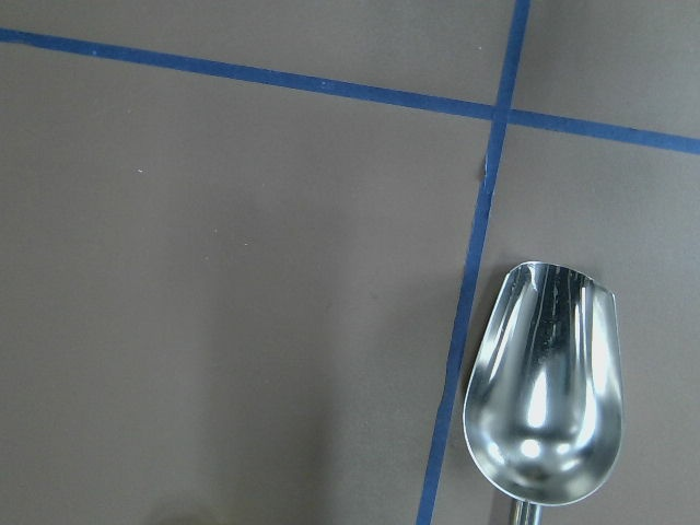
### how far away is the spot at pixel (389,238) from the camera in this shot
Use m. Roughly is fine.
0.35 m

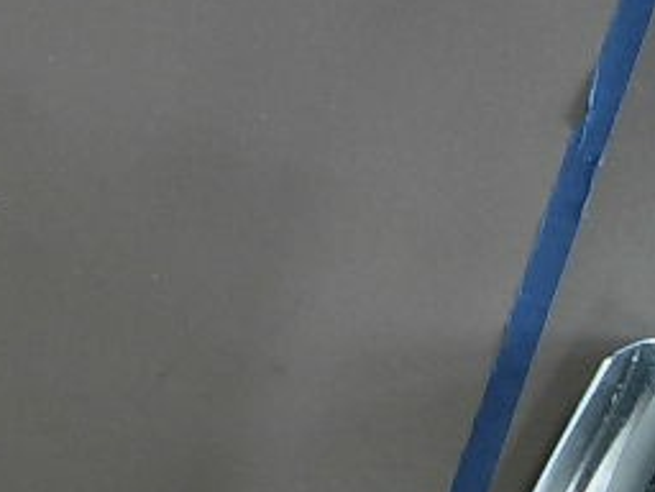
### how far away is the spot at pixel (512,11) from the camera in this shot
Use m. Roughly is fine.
0.34 m

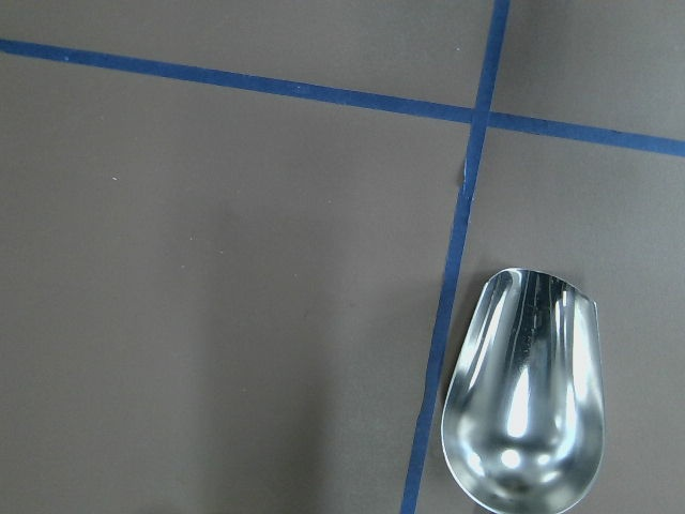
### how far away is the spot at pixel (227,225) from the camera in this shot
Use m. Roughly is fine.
0.34 m

